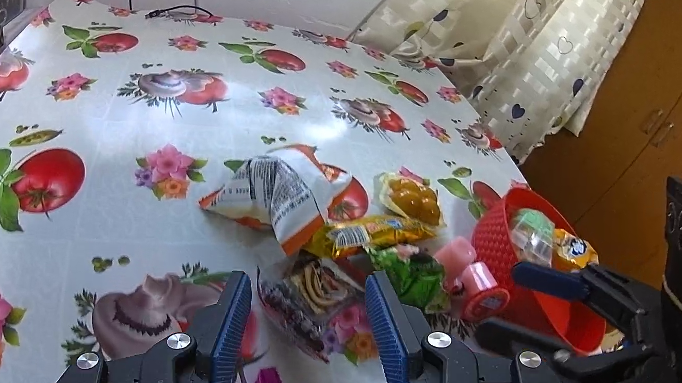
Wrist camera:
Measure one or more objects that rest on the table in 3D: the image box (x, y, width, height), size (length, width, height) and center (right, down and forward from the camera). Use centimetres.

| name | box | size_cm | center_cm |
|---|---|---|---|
| white orange snack bag | [199, 145, 153, 110] | [7.7, 6.5, 6.1] | [-4.3, 0.4, 20.8] |

